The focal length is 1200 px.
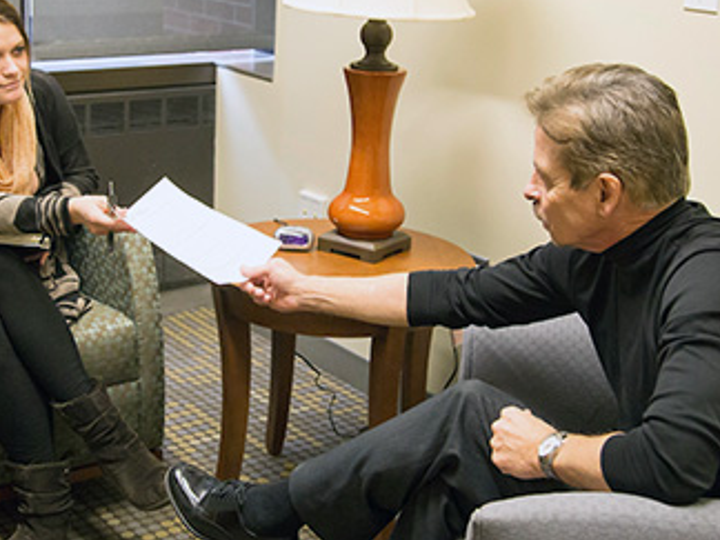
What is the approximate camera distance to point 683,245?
1592 mm

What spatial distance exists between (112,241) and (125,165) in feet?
3.16

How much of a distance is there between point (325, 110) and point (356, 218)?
0.73 meters

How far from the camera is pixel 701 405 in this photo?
1.42 meters

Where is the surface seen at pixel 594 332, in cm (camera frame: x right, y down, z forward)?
(35, 9, 180)

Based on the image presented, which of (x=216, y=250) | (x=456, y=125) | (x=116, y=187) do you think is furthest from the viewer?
(x=116, y=187)

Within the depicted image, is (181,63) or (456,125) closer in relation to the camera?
(456,125)

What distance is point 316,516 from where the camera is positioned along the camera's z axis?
71.8 inches

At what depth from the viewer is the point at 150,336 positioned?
2.43 metres

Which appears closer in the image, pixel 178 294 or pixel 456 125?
pixel 456 125

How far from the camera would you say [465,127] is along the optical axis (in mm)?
2773

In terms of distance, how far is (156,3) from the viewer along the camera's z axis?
332cm

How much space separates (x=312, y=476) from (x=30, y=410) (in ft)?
2.24

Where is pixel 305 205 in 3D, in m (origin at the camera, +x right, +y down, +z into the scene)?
(-0.15, -0.18, 3.26)

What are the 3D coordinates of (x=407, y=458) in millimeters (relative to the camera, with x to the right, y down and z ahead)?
(68, 270, 1735)

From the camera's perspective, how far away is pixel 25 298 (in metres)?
2.24

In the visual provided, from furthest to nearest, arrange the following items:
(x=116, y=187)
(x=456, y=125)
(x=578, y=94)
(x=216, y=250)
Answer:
1. (x=116, y=187)
2. (x=456, y=125)
3. (x=216, y=250)
4. (x=578, y=94)

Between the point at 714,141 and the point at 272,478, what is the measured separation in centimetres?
118

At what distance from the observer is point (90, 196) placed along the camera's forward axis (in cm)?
236

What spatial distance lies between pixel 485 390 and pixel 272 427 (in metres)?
1.09

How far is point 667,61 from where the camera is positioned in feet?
7.65

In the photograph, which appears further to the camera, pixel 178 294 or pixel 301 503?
pixel 178 294

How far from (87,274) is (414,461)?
1.09 metres
